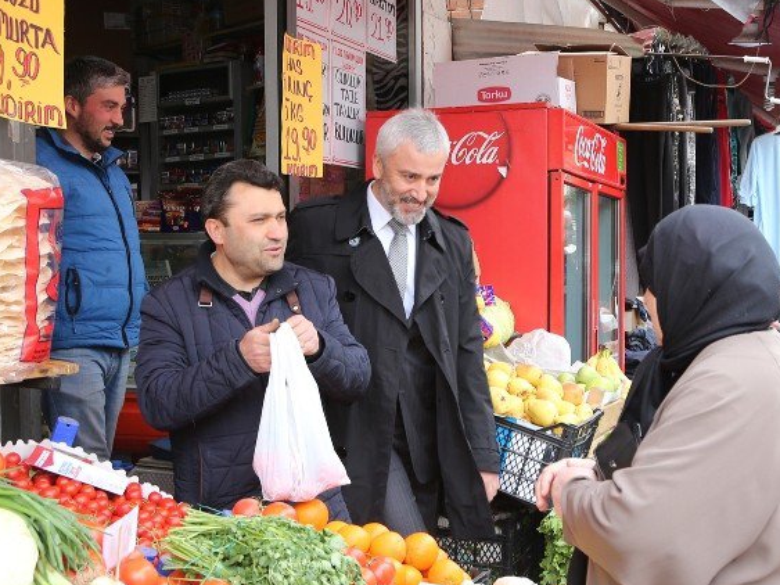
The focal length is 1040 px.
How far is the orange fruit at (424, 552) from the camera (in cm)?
342.0
